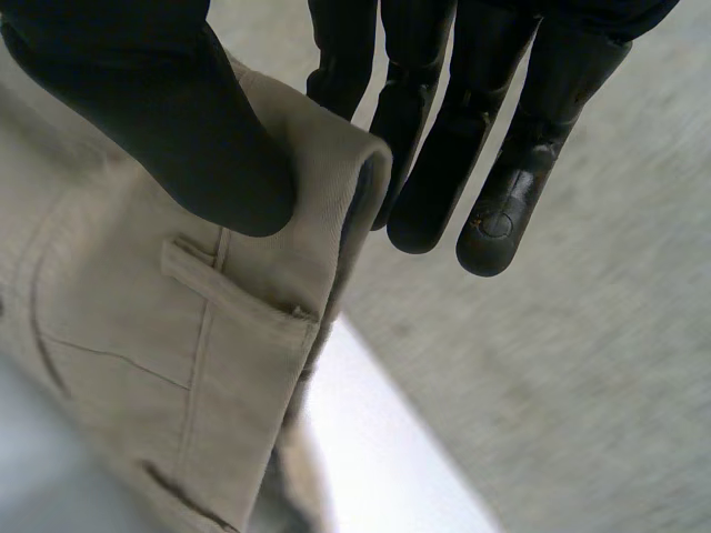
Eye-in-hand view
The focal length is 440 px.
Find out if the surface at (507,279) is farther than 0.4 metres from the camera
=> Yes.
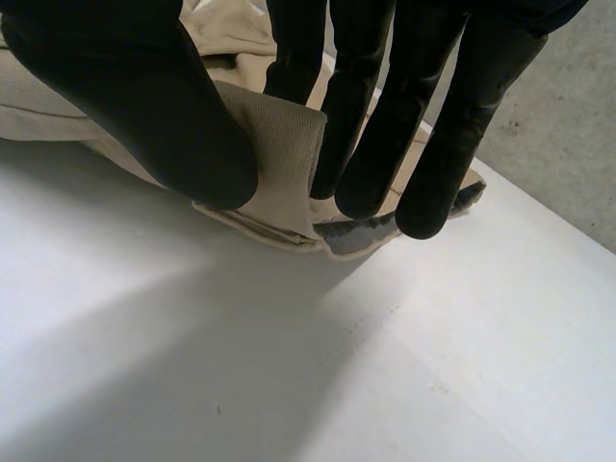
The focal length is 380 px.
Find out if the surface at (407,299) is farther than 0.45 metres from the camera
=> No.
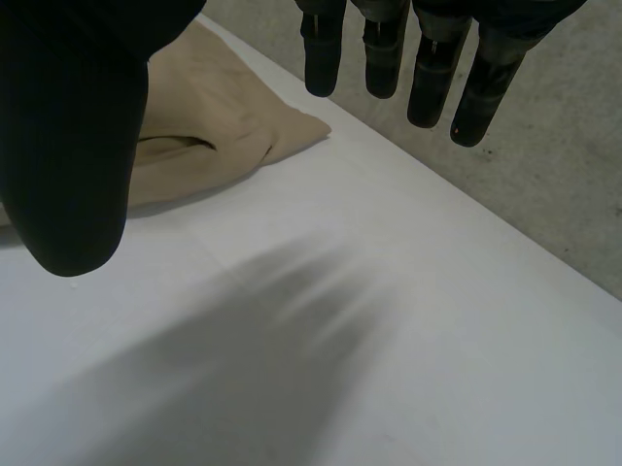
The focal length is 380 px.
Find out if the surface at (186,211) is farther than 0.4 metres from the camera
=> No.
